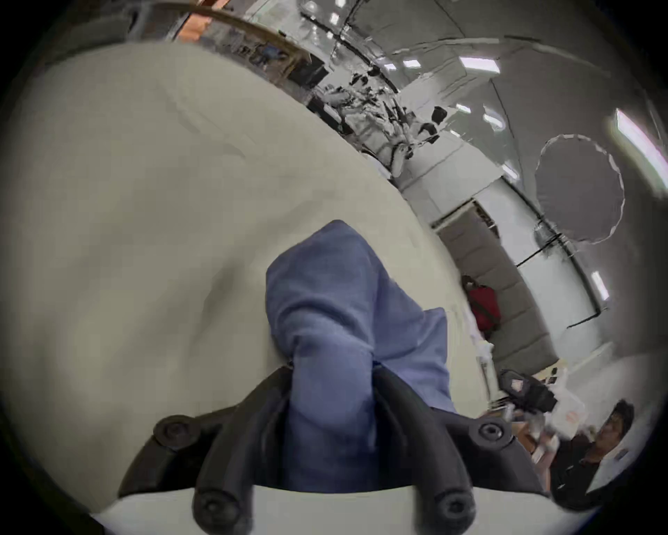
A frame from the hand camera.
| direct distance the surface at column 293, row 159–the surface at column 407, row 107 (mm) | 6097 |
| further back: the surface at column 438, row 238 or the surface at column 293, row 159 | surface at column 438, row 238 |
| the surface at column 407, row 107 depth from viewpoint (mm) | 4052 |
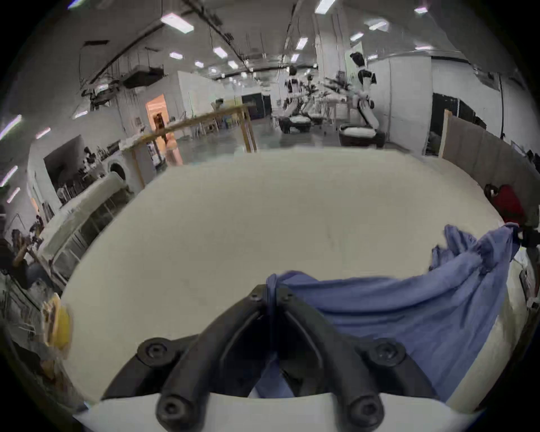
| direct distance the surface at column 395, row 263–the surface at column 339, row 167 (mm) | 445 |
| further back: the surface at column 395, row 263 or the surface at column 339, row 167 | surface at column 339, row 167 |
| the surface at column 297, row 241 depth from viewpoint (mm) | 313 |
